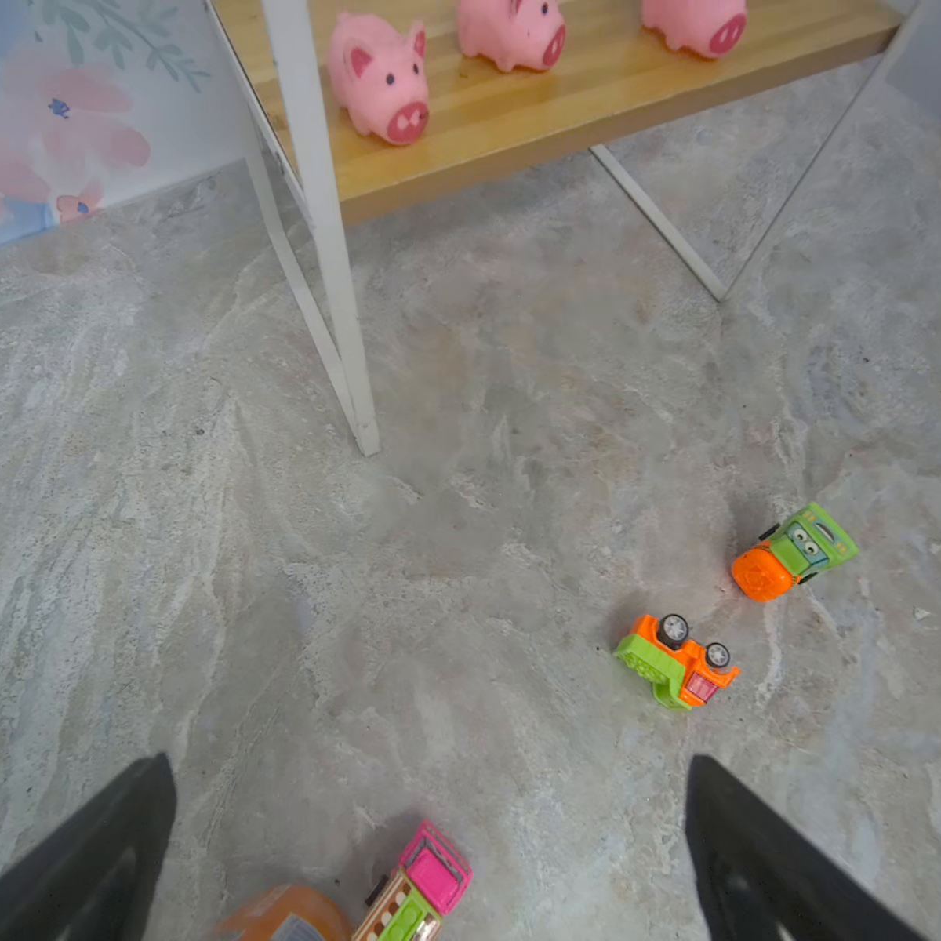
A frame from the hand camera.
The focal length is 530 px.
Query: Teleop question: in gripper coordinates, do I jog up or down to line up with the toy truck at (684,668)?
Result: Down
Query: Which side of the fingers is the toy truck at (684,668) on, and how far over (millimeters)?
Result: Right: 127 mm
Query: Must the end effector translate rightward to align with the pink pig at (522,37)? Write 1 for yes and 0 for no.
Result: 1
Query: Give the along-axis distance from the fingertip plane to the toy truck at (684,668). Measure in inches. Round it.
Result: 5 in
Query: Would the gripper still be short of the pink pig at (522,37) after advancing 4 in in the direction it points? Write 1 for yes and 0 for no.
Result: 1
